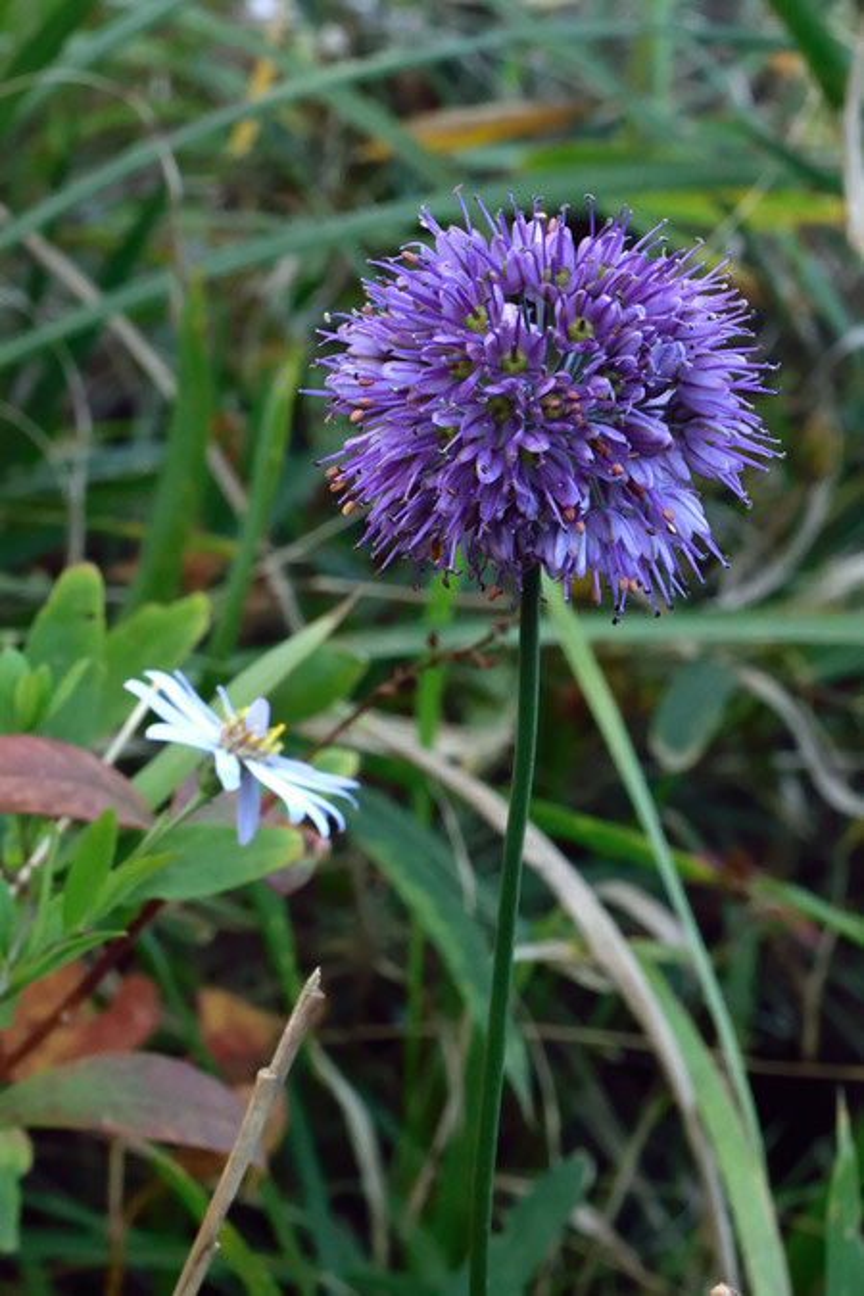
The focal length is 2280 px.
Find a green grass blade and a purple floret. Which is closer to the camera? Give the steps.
Green grass blade: at (657, 840), depth ≈ 27.4 cm
Purple floret: at (546, 404), depth ≈ 20.4 cm
Depths: 20.4 < 27.4
Closer to the camera: purple floret
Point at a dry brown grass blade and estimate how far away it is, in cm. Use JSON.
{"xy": [596, 943], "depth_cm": 28.4}
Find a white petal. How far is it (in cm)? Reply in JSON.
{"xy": [296, 797], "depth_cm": 20.8}
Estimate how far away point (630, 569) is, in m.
0.21
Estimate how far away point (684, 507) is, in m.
0.21
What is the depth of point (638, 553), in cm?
20.9
